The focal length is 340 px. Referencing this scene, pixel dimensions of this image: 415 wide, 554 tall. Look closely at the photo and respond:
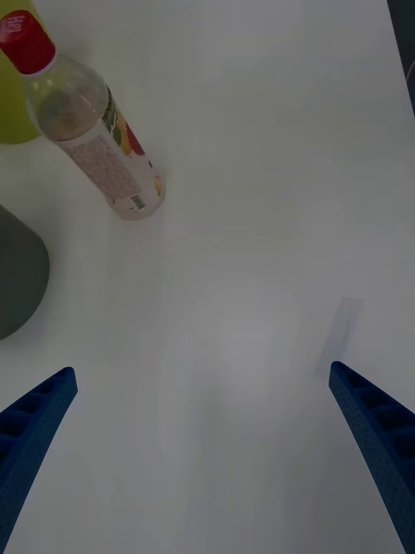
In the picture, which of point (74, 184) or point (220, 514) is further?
point (74, 184)

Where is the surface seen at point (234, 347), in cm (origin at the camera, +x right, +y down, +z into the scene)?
(2.8, 6.8, 33.5)

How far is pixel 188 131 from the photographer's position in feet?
1.38

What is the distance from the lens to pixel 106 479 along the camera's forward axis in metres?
0.33

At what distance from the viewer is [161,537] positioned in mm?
304

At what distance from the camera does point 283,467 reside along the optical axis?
0.30 metres

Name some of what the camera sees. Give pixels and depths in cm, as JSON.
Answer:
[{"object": "gray bin", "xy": [17, 278], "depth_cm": 35.4}, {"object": "bottle", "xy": [94, 139], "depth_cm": 27.9}]

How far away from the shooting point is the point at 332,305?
326 mm

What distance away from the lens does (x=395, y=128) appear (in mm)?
362

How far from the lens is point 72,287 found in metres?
0.39

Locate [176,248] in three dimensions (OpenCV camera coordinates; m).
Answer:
(-0.033, -0.033, 0.378)

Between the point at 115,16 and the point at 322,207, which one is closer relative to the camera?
the point at 322,207

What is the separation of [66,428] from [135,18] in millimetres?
564

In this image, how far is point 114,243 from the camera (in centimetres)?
39.8

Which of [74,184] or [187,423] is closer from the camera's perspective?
[187,423]

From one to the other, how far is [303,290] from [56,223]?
0.31 metres

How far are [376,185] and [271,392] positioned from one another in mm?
235

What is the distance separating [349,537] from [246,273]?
9.54 inches
